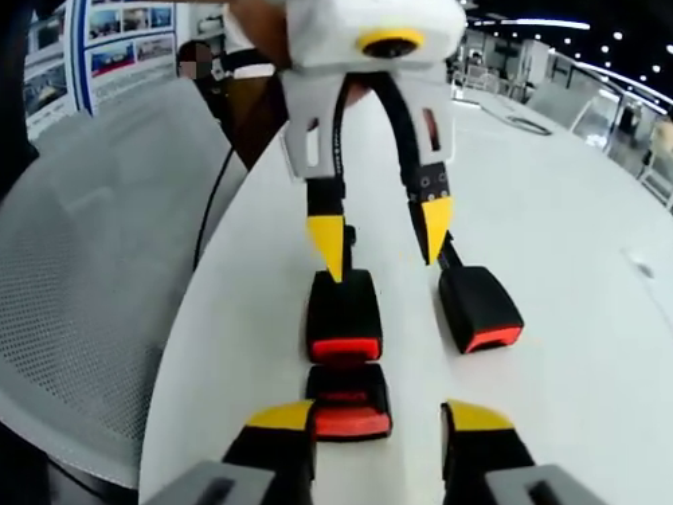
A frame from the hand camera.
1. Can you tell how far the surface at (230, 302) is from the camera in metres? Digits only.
0.234
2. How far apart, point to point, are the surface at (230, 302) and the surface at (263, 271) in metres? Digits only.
0.044
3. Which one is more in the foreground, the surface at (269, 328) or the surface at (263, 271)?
surface at (269, 328)
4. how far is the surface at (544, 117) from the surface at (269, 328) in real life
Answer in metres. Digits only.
1.592
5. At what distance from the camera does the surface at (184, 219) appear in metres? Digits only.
0.303
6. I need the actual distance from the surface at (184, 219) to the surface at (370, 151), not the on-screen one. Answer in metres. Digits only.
0.324
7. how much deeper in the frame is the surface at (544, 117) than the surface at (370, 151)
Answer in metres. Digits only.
0.578
